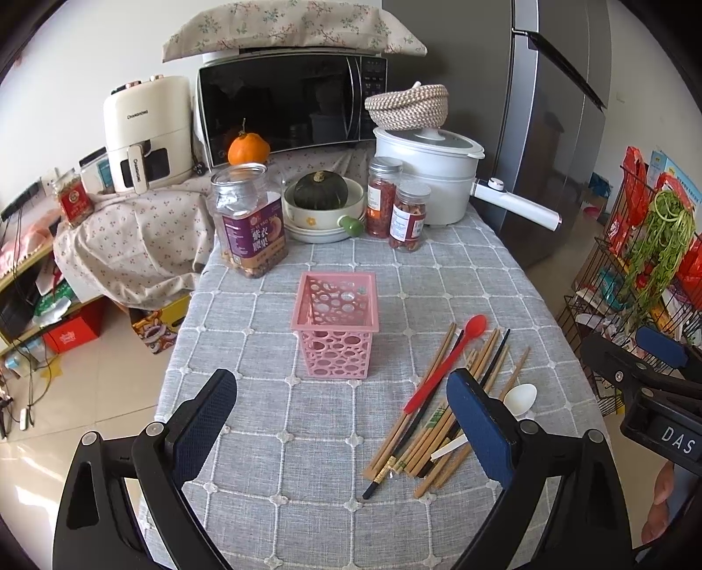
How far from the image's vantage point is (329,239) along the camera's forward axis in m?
0.479

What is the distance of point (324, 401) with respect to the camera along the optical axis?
28.5 centimetres

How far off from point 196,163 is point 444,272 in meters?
0.650

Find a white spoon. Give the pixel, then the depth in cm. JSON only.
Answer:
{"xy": [518, 399], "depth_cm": 26.2}

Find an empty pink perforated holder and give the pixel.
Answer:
[336, 322]

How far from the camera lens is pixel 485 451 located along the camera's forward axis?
0.226 ft

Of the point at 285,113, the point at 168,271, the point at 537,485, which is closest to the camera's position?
the point at 537,485

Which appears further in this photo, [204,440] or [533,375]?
[533,375]

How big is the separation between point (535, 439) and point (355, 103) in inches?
28.04

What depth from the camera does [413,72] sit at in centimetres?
61.5

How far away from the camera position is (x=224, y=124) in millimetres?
459

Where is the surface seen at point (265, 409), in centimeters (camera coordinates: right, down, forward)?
(-8.7, 12.7, 27.5)

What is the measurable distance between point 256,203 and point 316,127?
35.4 cm

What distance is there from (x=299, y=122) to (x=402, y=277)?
0.444 meters

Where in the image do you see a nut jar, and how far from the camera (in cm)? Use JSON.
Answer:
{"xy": [250, 222], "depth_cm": 35.7}

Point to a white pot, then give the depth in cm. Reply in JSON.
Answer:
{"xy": [428, 176], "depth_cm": 44.9}

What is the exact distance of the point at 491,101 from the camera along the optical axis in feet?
1.521

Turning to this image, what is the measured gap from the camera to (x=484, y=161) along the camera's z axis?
577 millimetres

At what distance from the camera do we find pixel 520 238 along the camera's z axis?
0.724 meters

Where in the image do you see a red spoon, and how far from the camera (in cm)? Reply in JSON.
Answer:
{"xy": [448, 362], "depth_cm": 30.7}

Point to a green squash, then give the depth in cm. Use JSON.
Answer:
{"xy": [323, 204], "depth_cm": 44.9}

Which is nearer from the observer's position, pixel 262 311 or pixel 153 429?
pixel 153 429

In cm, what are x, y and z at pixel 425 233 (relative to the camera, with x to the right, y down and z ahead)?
(17.0, -12.8, 52.4)
